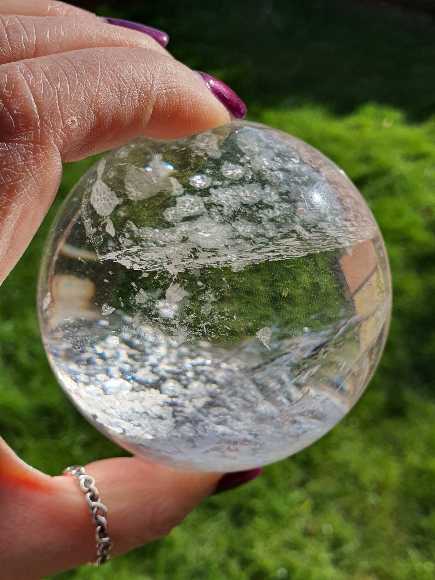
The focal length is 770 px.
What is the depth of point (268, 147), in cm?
14.7
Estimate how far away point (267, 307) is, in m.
0.135
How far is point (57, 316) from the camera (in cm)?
14.4
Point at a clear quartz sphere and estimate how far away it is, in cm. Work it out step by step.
Pixel: (215, 298)
Edges: (44, 341), (383, 252)
Size in the image = √((383 - 44)² + (341 - 252)²) = 350 px
True size ≈ 6.3 cm
Distance from the camera = focal length · true size / size in the image = 770 · 6.3 / 350 = 13.9 cm
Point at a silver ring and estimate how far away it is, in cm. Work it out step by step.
Pixel: (94, 513)
Edges: (79, 465), (107, 560)
Size in the image = √((107 - 79)² + (560 - 465)²) = 99 px
True size ≈ 2.1 cm
Distance from the camera = focal length · true size / size in the image = 770 · 2.1 / 99 = 16.3 cm
